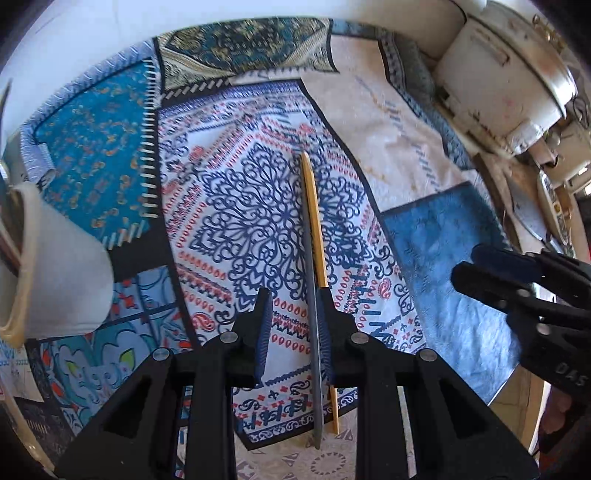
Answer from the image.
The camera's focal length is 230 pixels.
Give the 3D distance separating the spot at (299,254) and the thin wooden chopstick near (313,221). Measure in millimetres.
28 millimeters
Give the 3D distance separating the spot at (217,147) and the spot at (156,272). Measure in millimetres.
116 millimeters
Give the 3D distance separating the spot at (426,121) and the spot at (152,319). Measure in millimetres.
407 millimeters
Give the 3D distance separating the spot at (465,350) and the spot at (461,177). Measure in millimetres.
206 millimeters
Give me the depth of the thin wooden chopstick near (313,221). Measure in millimetres.
174 millimeters
Can you tell if the spot at (465,350) is more than 300 millimeters away from the camera?
no
How far is the spot at (461,177) from me, looking through this camera? Measure in millimetres.
225 millimeters
How far is the spot at (299,254) from where the picture was taken? Measure in millimetres.
168 millimeters
